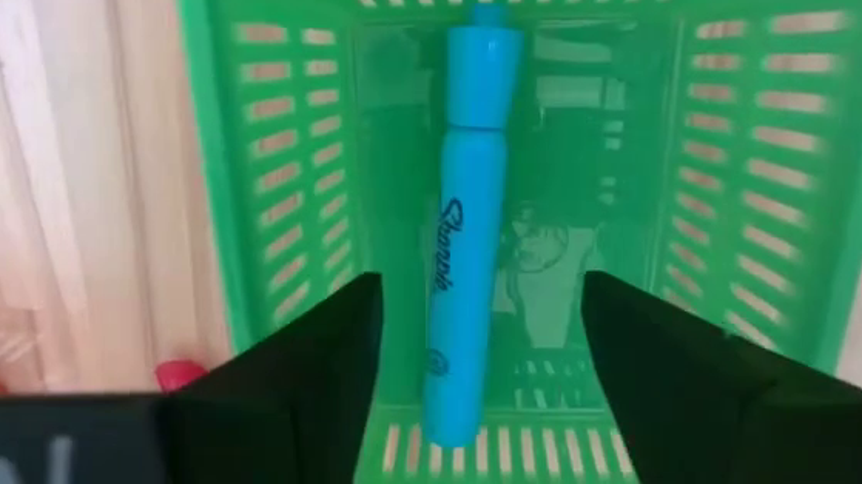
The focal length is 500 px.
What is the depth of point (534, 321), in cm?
15.6
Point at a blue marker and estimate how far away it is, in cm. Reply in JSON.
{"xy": [484, 45], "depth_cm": 11.5}
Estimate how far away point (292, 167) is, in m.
0.108
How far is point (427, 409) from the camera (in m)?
0.148
